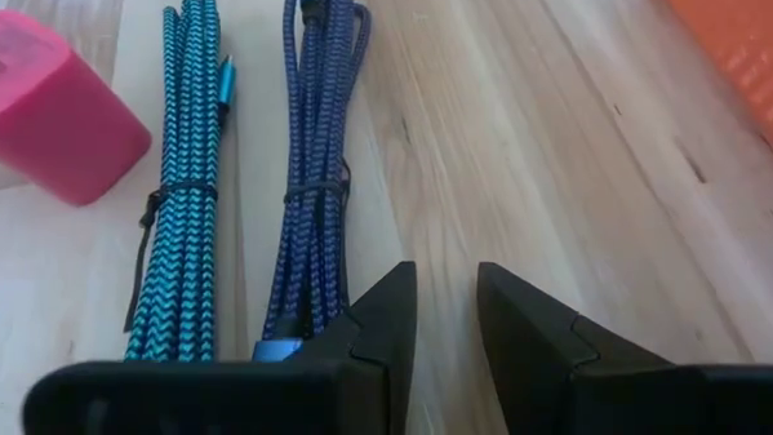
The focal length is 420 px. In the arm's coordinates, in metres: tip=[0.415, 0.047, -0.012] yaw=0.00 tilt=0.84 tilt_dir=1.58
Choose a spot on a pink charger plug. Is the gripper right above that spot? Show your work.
Pink charger plug: pixel (72, 138)
Spot straight below the gripper: (446, 280)
Offset right in the image: about -0.099 m
Offset up in the image: about 0.033 m
Image right, in the arm's axes = (cos(yaw), sin(yaw)) = (cos(0.00), sin(0.00)) = (1.000, 0.000)
Image up, in the arm's axes = (-sin(yaw), cos(yaw)) = (0.000, 1.000)
Move = offset right * image right + offset up * image up = -0.099 * (1.000, 0.000) + 0.033 * (0.000, 1.000) = (-0.099, 0.033) m
New position = tip + move = (0.415, 0.047) + (-0.099, 0.033) = (0.316, 0.080) m
Length of the move = sqrt((-0.099)^2 + 0.033^2) = 0.104 m
Lined up (within 0.02 m)? 0.104 >= 0.02, so no
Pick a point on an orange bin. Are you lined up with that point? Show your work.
Orange bin: pixel (749, 9)
Spot straight below the gripper: (446, 280)
Offset right in the image: about 0.092 m
Offset up in the image: about 0.075 m
Image right, in the arm's axes = (cos(yaw), sin(yaw)) = (cos(0.00), sin(0.00)) = (1.000, 0.000)
Image up, in the arm's axes = (-sin(yaw), cos(yaw)) = (0.000, 1.000)
Move = offset right * image right + offset up * image up = 0.092 * (1.000, 0.000) + 0.075 * (0.000, 1.000) = (0.092, 0.075) m
New position = tip + move = (0.415, 0.047) + (0.092, 0.075) = (0.507, 0.122) m
Length of the move = sqrt(0.092^2 + 0.075^2) = 0.119 m
Lined up (within 0.02 m)? 0.119 >= 0.02, so no
